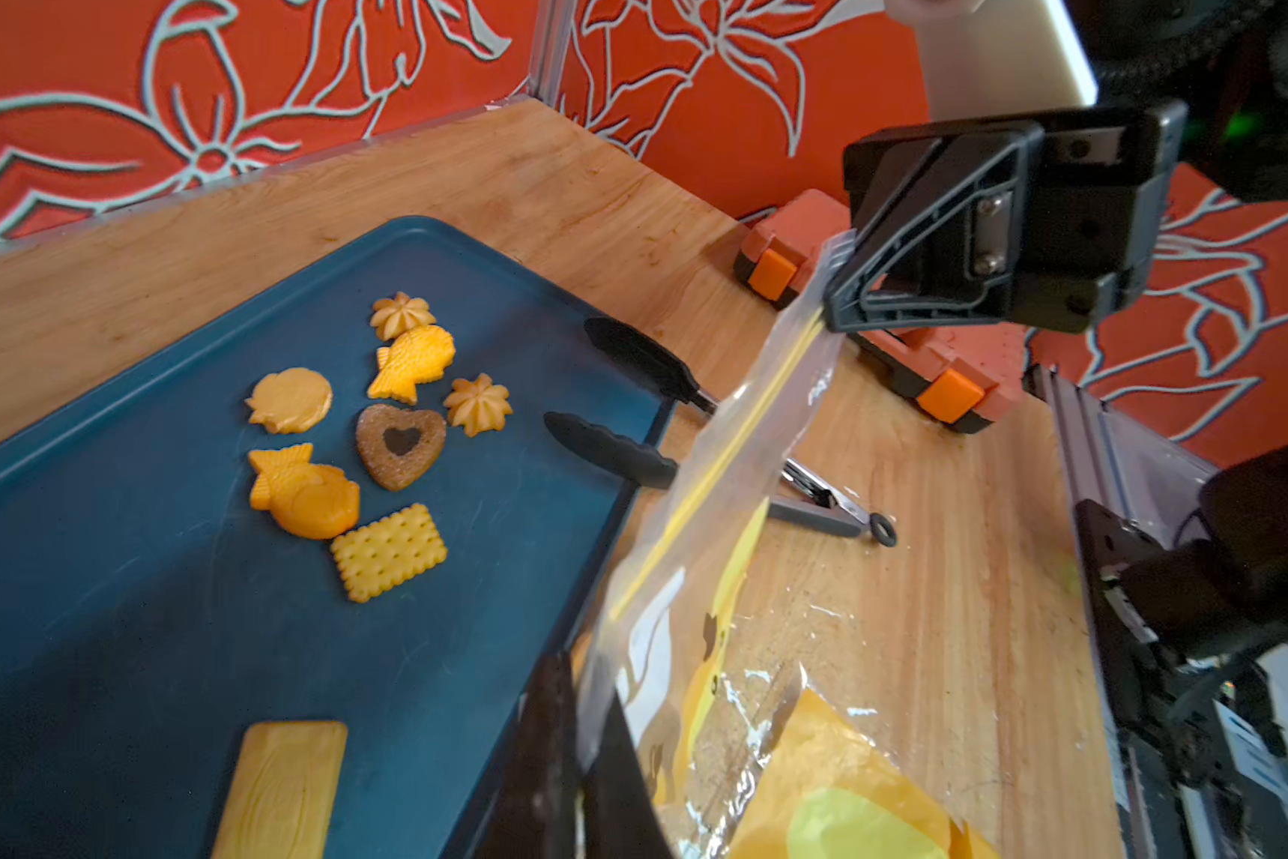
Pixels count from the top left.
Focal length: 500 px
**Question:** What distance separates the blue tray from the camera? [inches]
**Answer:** 8.2

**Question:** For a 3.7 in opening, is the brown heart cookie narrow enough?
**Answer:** Yes.

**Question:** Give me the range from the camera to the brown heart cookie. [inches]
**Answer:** 11.3

